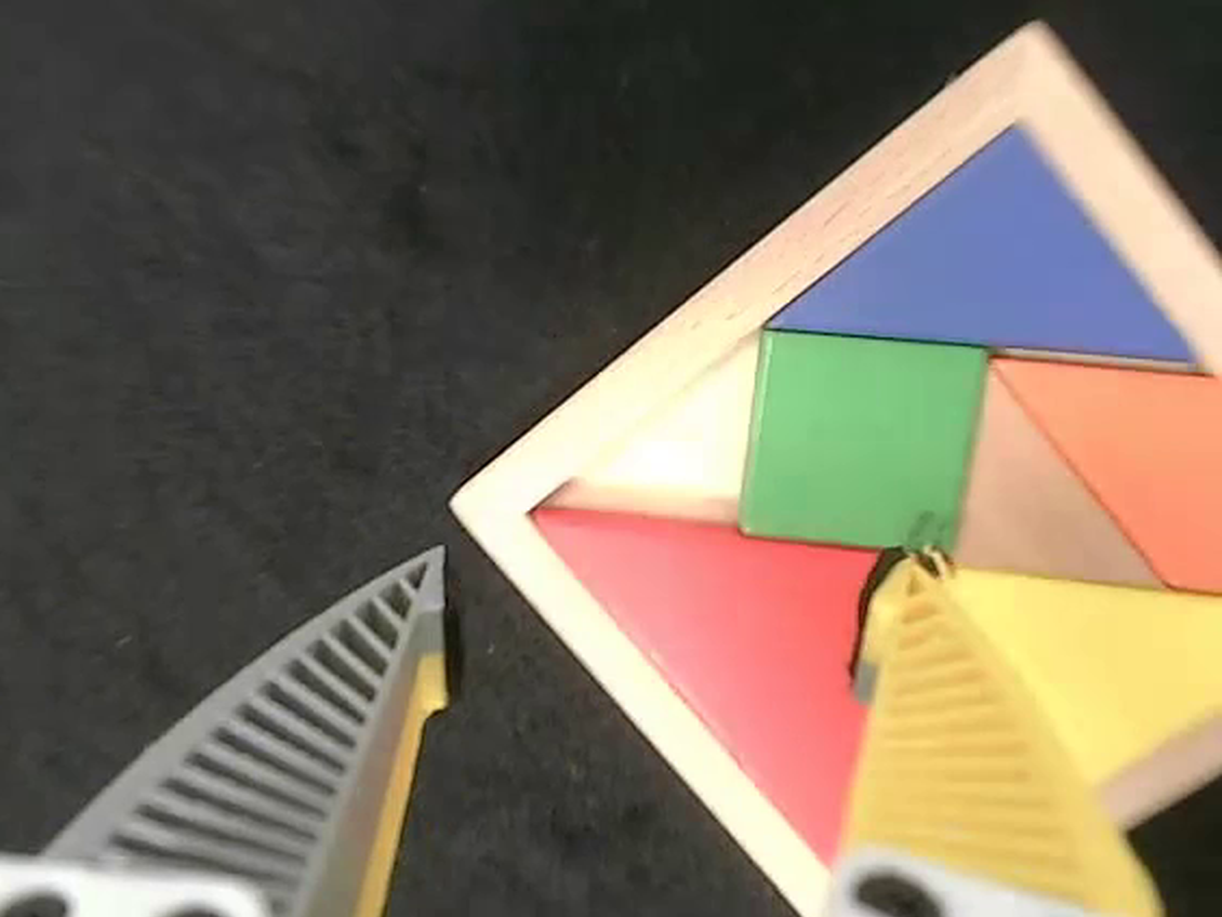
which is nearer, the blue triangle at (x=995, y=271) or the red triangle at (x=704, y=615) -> I'd say the blue triangle.
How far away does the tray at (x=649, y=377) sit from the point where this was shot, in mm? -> I'd say 165 mm.
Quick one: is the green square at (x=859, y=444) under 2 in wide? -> Yes
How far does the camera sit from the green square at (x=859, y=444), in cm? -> 15.8 cm.
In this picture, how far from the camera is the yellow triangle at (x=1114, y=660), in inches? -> That's 6.3 in.
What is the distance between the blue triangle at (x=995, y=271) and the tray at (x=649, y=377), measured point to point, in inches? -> 2.1 in
